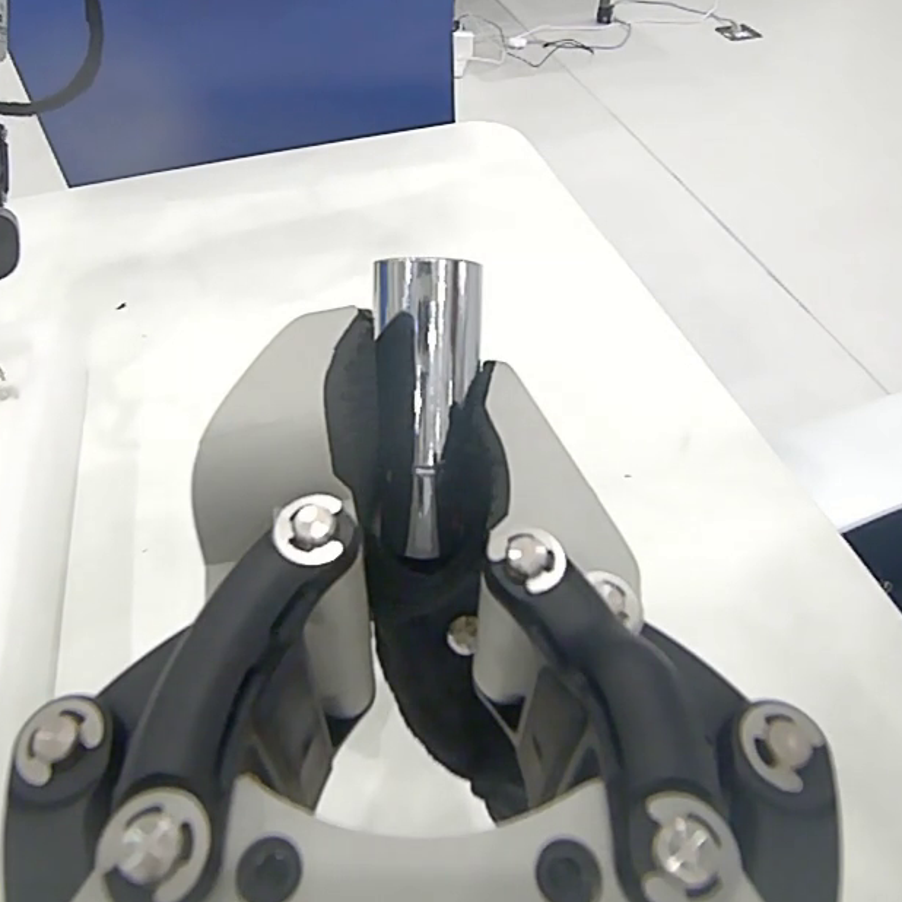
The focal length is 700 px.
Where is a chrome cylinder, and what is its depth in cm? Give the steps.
Pixel: (426, 302)
Edge pixels: (427, 259), (427, 558)
Size in the image = 558 − 259 = 299 px
Physical size ≈ 5.1 cm
Depth = focal length × physical size ÷ size in the image = 700 × 5.1 ÷ 299 = 11.9 cm
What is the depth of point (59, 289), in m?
0.516
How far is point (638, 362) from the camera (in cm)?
43.1
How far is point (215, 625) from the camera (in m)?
0.079
